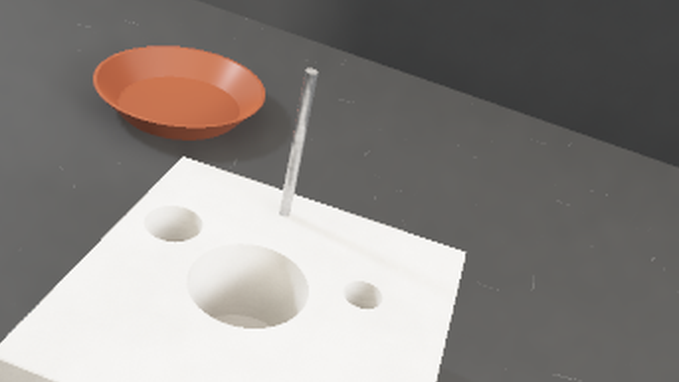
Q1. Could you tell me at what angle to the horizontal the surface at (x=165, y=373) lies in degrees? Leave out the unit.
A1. 0

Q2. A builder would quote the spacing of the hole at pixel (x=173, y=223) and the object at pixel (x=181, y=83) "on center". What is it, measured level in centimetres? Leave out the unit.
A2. 22.0

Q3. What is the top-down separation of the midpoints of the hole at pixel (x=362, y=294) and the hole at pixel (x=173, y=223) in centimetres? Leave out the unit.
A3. 8.3

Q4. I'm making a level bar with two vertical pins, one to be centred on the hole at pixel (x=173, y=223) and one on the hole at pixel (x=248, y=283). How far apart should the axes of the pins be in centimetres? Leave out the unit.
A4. 4.5

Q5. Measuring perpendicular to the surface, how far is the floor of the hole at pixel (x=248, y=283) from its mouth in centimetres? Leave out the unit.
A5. 4.1

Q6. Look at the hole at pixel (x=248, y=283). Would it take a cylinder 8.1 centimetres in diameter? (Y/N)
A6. N

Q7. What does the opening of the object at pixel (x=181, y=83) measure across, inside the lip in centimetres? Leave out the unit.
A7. 11.3

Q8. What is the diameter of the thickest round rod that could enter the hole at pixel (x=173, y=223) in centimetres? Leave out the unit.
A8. 2.4

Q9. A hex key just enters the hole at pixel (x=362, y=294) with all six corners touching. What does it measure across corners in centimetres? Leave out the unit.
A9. 1.6

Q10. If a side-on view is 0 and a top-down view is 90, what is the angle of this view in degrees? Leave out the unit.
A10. 34

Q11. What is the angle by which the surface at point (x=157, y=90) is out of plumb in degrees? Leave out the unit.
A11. 90

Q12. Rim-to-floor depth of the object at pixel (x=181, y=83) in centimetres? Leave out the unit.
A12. 1.7

